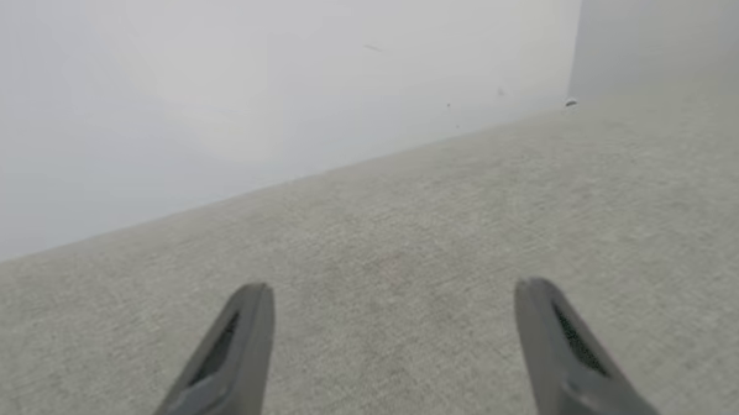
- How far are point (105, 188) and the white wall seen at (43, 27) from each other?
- about 11.3 cm
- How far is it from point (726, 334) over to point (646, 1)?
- about 56.5 cm
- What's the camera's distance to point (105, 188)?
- about 43.1 cm
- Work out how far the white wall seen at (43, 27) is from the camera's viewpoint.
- about 37.2 cm
